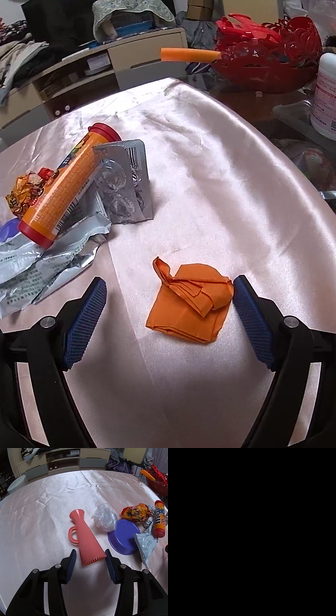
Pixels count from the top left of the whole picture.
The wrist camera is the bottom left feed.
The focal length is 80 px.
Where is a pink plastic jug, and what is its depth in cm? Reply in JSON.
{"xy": [86, 538], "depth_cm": 11.6}
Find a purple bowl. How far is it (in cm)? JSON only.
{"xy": [123, 537], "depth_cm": 13.5}
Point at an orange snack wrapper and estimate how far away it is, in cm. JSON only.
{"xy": [136, 514], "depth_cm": 13.8}
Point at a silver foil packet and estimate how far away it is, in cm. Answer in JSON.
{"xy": [146, 545], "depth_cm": 11.1}
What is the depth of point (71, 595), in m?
0.095
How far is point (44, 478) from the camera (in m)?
0.235
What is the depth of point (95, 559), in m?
0.100
